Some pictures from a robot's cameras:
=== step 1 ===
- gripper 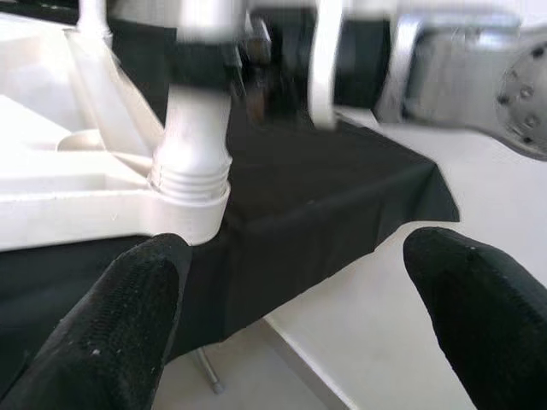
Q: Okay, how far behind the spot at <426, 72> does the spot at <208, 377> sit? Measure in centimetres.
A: 68.3 cm
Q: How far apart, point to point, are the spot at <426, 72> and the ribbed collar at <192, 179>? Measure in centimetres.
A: 16.4 cm
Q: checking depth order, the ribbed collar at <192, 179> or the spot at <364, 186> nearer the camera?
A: the ribbed collar at <192, 179>
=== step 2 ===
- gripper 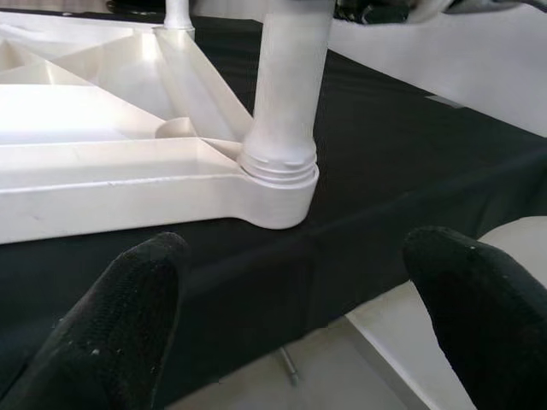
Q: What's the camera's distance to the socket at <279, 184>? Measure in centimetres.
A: 24.5 cm
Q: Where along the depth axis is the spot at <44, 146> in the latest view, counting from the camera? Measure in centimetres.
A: 21.7 cm
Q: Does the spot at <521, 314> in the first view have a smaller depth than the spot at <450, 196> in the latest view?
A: yes
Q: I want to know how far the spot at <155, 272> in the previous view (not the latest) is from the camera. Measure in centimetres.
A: 7.6 cm
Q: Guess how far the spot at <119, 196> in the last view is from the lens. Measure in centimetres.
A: 21.3 cm
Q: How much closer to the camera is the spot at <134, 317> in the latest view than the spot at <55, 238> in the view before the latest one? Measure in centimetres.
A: 16.3 cm
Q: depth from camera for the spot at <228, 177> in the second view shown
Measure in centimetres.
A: 23.6 cm
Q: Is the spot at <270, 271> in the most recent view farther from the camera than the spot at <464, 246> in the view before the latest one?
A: yes
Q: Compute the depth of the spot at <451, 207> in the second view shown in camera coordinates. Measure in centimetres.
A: 37.0 cm
